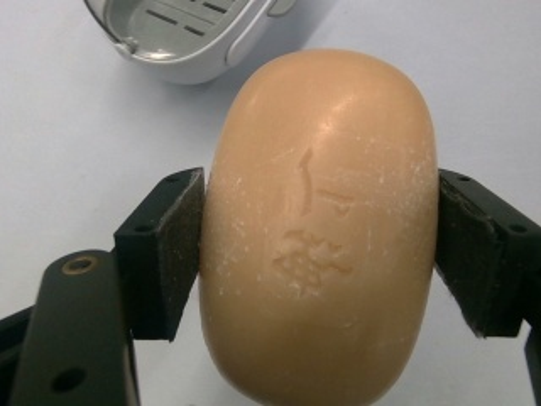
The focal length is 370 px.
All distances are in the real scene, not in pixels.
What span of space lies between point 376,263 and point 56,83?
0.241 m

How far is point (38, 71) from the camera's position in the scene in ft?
0.787

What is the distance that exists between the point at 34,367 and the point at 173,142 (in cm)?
18.3

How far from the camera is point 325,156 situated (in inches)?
3.07

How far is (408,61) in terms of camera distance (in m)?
0.216

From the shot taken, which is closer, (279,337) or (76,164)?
(279,337)

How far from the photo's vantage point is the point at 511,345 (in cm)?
18.5

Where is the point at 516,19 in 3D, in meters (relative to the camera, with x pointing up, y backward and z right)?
(0.112, -0.215, 0.151)

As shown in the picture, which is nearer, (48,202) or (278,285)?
(278,285)

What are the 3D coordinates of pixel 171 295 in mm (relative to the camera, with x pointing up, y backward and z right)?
(-20, -81, -21)

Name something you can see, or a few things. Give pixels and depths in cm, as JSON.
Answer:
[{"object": "soap", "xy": [322, 229], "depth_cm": 7.6}]

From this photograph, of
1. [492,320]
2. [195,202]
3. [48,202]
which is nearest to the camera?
[492,320]

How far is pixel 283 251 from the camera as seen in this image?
7.6 cm

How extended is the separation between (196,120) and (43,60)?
111mm

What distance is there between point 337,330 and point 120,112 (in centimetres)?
20.3

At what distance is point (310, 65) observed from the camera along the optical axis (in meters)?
0.090

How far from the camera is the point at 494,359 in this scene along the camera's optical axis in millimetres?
184

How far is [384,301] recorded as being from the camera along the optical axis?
3.04 inches
